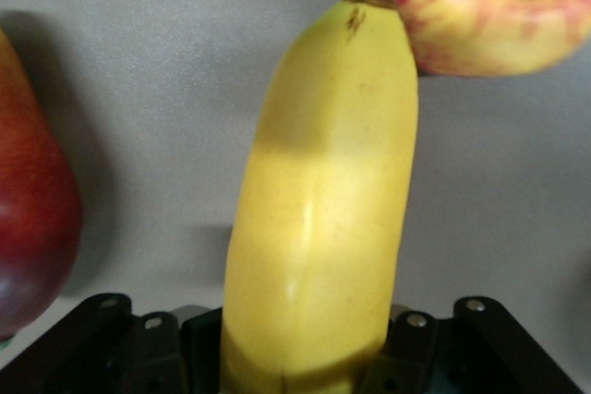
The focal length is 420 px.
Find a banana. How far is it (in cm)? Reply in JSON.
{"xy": [311, 262], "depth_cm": 9.7}
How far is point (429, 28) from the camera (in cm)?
12.5
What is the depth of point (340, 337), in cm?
9.8
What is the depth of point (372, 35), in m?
0.110
